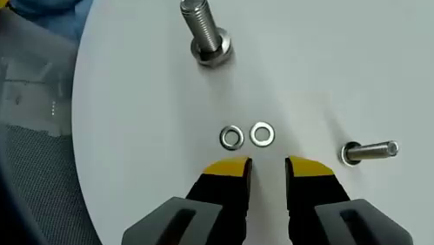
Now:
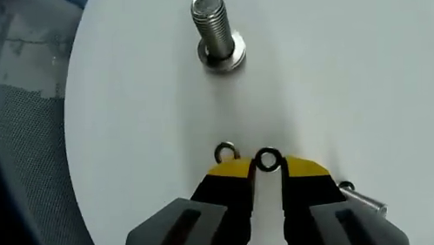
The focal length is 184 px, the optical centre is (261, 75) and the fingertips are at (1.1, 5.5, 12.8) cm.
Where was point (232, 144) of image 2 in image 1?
[235, 127]
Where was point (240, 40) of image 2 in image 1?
[225, 33]
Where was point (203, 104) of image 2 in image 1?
[200, 96]
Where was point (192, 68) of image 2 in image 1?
[187, 65]
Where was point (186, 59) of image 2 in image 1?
[181, 62]
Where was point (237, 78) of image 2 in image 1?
[228, 68]
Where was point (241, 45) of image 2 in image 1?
[227, 37]
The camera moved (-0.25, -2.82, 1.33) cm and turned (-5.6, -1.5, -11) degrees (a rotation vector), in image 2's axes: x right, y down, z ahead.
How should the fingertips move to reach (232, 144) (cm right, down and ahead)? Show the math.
Match in image 1: (235, 127)
Lens distortion: small
Corrected for the turn = (235, 127) rotated by (5.6, 1.5, 11) degrees = (233, 103)
Parallax in y = 103 - 144 = -41 px
Pixels from centre = 103 - 75 = 28 px
Depth = (focal length * move down - pixels from centre * move ahead) / parallax = (184 * (-2.82) - 28 * 1.33) / (-41) = (-518.88 - 37.24) / (-41) = -556.12 / (-41) = 13.6 cm
Right of the camera: about -2.3 cm
Down from the camera: about 5.3 cm
From the fingertips = (right, down, depth) - fingertips = (-2.3, 5.3, 13.6) - (1.1, 5.5, 12.8) = (-3.4, -0.2, 0.8) cm
Would closing now pinch that exact spot? maybe
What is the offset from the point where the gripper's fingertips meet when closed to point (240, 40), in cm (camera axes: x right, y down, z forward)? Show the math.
Match in image 1: (225, 33)
Lens distortion: small
Corrected for the turn = (225, 33) rotated by (5.6, 1.5, 11) degrees = (240, 8)
Parallax in y = 8 - 40 = -32 px
Pixels from centre = 8 - 75 = -67 px
Depth = (focal length * move down - pixels from centre * move ahead) / parallax = (184 * (-2.82) - (-67) * 1.33) / (-32) = (-518.88 - (-89.11)) / (-32) = -429.77 / (-32) = 13.4 cm
Right of the camera = (x - centre x) * depth / focal length = (240 - 261) * 13.4 / 184 = -1.5 cm
Down from the camera = (y - centre y) * depth / focal length = (40 - 75) * 13.4 / 184 = -2.5 cm
From the fingertips = (right, down, depth) - fingertips = (-1.5, -2.5, 13.4) - (1.1, 5.5, 12.8) = (-2.6, -8.0, 0.6) cm
Would closing now pinch that exact spot? no
